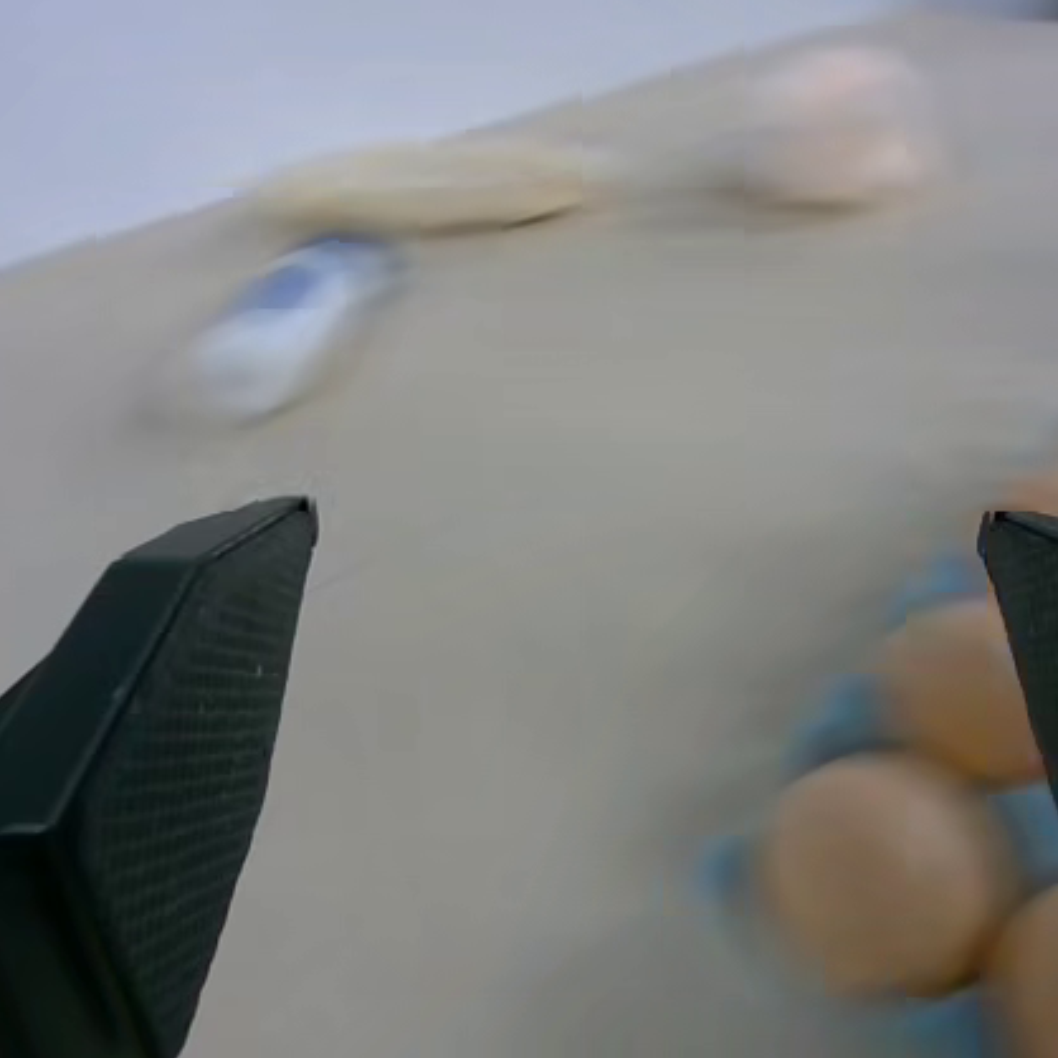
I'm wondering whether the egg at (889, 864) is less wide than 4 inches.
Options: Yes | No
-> Yes
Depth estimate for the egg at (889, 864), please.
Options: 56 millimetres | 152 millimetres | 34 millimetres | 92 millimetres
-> 152 millimetres
